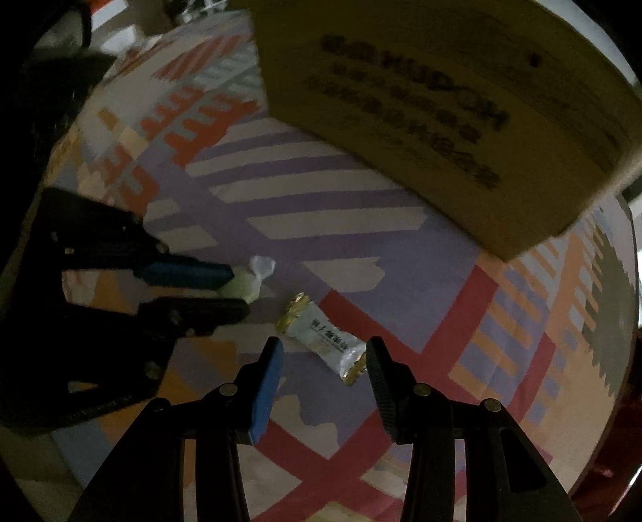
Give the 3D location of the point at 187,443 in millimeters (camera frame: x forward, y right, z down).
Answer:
(125, -97, 118)

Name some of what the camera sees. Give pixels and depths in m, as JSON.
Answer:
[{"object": "candy", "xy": [246, 287], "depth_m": 0.136}]

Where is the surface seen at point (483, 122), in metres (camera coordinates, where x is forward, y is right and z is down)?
(0.077, 0.071, -0.069)

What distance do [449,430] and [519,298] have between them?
141mm

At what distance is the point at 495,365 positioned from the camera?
5.17 inches

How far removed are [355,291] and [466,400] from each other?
0.105 meters

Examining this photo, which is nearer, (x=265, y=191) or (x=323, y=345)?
(x=323, y=345)

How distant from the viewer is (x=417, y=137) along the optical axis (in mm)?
114

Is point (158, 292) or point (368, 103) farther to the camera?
point (158, 292)

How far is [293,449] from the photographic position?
0.125 metres

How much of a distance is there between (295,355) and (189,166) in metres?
0.184

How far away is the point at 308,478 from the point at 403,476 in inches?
2.41

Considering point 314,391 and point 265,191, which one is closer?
point 314,391

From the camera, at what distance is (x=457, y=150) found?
0.102 metres

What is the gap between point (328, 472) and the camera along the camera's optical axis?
0.120 meters

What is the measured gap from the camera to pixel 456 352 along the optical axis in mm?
136

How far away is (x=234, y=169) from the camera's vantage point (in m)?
0.177

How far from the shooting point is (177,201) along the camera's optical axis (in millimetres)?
173
